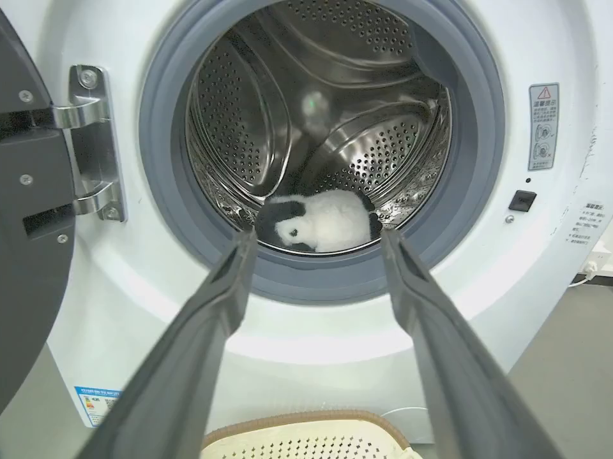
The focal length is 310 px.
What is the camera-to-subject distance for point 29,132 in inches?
8.75

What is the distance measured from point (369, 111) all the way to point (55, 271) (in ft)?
1.807

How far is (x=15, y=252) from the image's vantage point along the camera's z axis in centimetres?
23.2

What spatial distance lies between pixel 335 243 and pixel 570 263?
0.308 m

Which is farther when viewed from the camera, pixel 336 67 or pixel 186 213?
pixel 336 67

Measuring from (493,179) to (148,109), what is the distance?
12.84 inches

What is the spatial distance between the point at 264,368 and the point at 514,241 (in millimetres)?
340

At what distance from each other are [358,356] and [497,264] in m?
0.204

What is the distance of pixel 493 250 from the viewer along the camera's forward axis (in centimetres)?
33.8

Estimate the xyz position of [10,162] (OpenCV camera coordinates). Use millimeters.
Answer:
(-202, -46, 211)

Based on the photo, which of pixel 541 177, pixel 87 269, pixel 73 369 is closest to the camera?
pixel 541 177

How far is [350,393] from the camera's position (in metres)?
0.436

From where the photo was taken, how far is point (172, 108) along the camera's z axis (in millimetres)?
265

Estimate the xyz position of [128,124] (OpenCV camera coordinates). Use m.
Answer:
(-0.157, -0.093, 0.275)

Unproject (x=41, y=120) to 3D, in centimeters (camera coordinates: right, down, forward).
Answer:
(-19.7, -8.1, 23.0)

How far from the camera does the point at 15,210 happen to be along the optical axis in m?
0.223

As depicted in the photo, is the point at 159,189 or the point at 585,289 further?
the point at 585,289

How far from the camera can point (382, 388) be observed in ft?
1.419

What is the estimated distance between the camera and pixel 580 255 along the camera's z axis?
0.318 m

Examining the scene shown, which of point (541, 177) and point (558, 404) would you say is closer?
point (541, 177)

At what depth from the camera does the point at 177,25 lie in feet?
0.775

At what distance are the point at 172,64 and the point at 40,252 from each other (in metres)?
0.182

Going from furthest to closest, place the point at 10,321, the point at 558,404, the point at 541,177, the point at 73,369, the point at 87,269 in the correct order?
the point at 558,404 → the point at 73,369 → the point at 87,269 → the point at 541,177 → the point at 10,321
